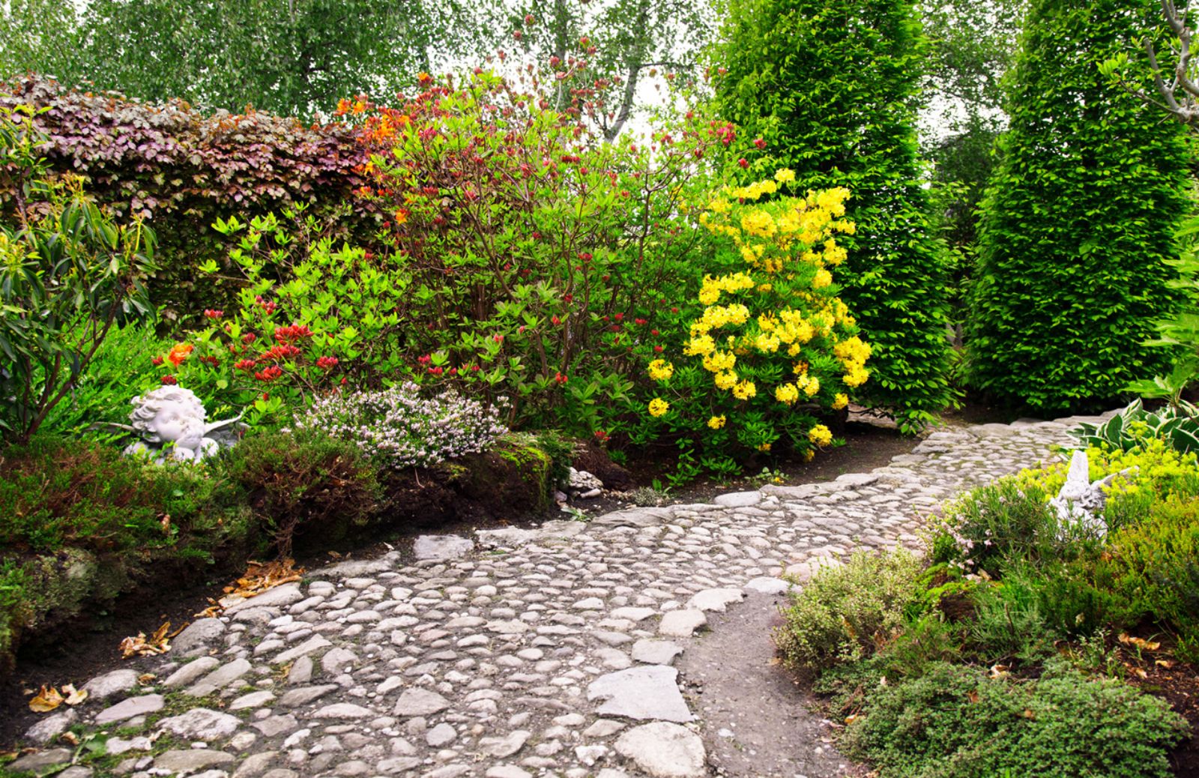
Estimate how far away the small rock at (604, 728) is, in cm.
242.4
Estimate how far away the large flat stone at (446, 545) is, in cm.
407.8
